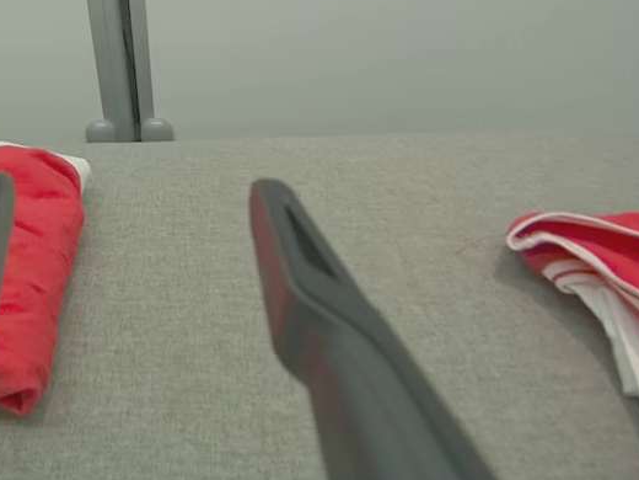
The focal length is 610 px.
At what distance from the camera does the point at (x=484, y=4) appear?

Roughly 67.5 centimetres.

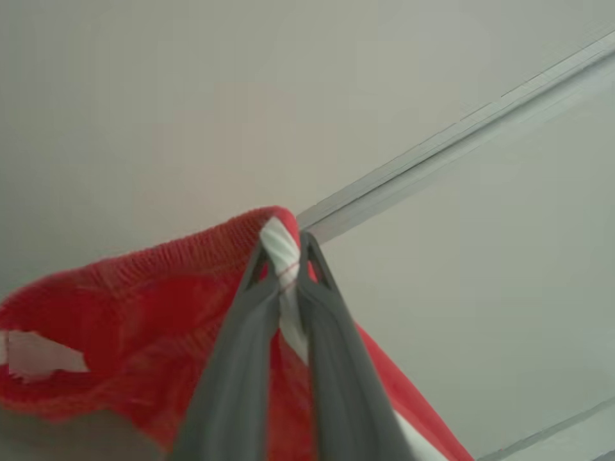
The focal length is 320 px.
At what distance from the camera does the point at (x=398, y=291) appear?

Roughly 55.2 centimetres.

